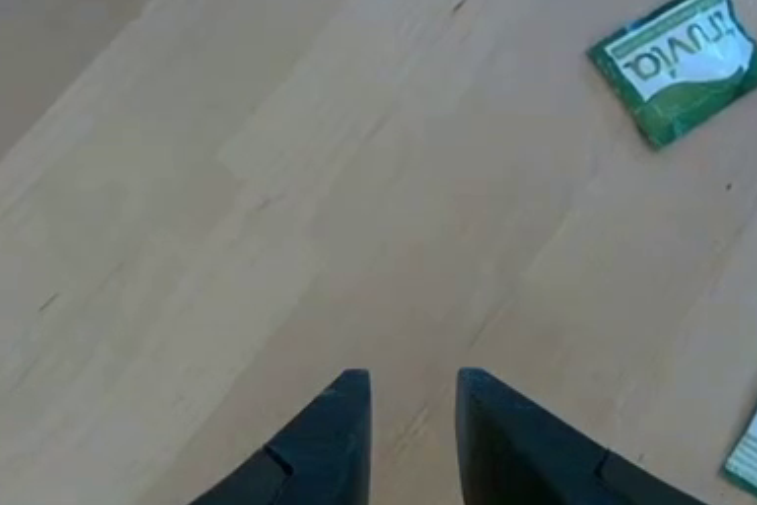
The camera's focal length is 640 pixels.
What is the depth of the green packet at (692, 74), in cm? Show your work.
Actual span: about 3.7 cm
Opposite edges: (653, 14), (716, 112)
Apparent span = sqrt((716 - 653)^2 + (112 - 14)^2) = 117 px
Depth = focal length * actual span / apparent span = 640 * 3.7 / 117 = 20.2 cm
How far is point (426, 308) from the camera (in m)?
0.187
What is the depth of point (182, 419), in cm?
17.8
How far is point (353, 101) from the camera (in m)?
0.194
